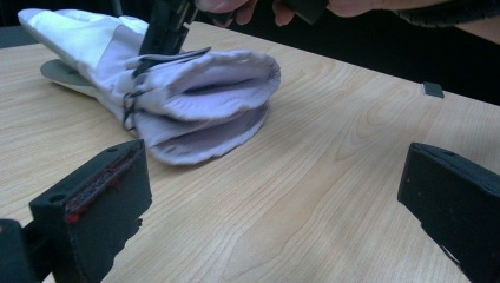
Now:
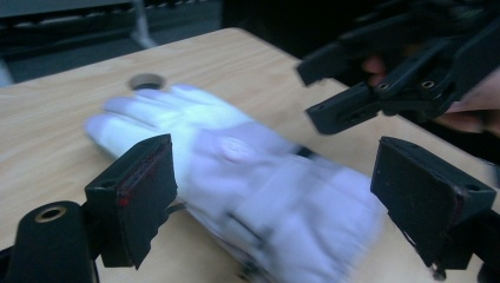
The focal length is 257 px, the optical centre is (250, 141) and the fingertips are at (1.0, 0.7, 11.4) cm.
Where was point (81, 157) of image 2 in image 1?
[27, 86]
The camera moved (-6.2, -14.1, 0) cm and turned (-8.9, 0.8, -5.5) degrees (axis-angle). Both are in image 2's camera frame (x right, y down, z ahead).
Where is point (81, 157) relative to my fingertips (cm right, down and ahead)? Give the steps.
In image 1: (27, 86)
Lens distortion: small
Corrected for the turn = (27, 86) rotated by (8.9, -0.8, 5.5) degrees = (17, 18)
Parallax in y = 18 - 157 = -139 px
Pixels from centre = 18 - 141 = -123 px
Depth = (focal length × move down - pixels from centre × move ahead) / parallax = (257 × (-14.1) - (-123) × 0) / (-139) = (-3623.7 - 0) / (-139) = -3623.7 / (-139) = 26.1 cm
Right of the camera = (x - centre x) × depth / focal length = (81 - 250) × 26.1 / 257 = -17.2 cm
Down from the camera = (y - centre y) × depth / focal length = (157 - 141) × 26.1 / 257 = 1.6 cm
From the fingertips = (right, down, depth) - fingertips = (-17.2, 1.6, 26.1) - (1.0, 0.7, 11.4) = (-18.2, 0.9, 14.7) cm
Between the fingers? no
